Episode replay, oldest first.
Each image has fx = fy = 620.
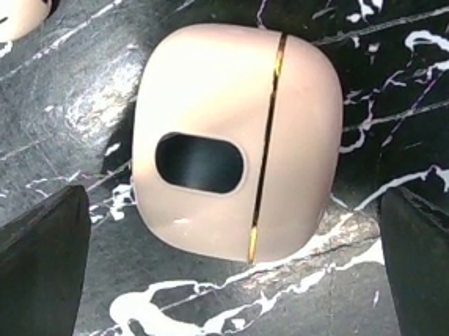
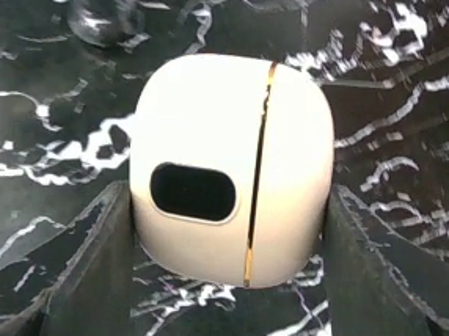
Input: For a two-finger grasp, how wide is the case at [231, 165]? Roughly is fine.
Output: 4 centimeters
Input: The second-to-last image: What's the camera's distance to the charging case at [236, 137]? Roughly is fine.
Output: 13 centimeters
